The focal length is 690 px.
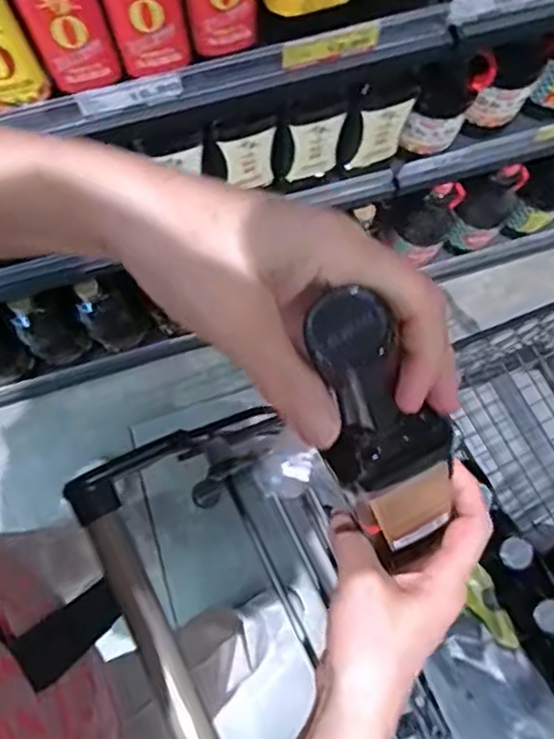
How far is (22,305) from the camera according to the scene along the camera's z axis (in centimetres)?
98.9

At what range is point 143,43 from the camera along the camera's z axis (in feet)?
1.778

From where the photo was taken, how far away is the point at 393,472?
32.0cm

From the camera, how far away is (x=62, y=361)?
1.149 m

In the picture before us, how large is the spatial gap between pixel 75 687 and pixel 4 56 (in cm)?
45.1

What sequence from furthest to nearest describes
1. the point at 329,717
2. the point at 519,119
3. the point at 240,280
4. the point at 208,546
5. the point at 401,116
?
the point at 208,546 → the point at 519,119 → the point at 401,116 → the point at 329,717 → the point at 240,280

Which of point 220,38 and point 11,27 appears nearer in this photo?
point 11,27

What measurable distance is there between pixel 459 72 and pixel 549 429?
0.480m

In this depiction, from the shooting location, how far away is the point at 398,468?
0.320 m

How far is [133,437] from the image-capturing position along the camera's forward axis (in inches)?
51.38

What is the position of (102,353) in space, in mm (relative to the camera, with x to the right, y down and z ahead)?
(-295, -32, 1161)

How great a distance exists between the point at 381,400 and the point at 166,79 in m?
0.410

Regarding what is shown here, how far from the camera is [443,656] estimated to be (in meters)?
0.646

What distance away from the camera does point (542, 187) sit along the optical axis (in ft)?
3.615

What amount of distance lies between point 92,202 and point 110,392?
3.632ft

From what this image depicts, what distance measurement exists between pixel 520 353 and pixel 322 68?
0.501 meters

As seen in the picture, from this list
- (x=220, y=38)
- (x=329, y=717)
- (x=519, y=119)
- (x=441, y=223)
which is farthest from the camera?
(x=441, y=223)

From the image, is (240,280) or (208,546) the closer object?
(240,280)

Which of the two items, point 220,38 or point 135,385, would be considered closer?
point 220,38

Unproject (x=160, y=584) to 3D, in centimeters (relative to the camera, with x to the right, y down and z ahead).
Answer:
(-19.9, 35.7, 122.7)

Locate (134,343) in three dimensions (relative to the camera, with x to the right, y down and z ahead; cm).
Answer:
(-24.2, -4.9, 117.0)

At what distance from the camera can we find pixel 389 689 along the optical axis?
374 millimetres

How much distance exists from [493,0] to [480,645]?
0.589 m
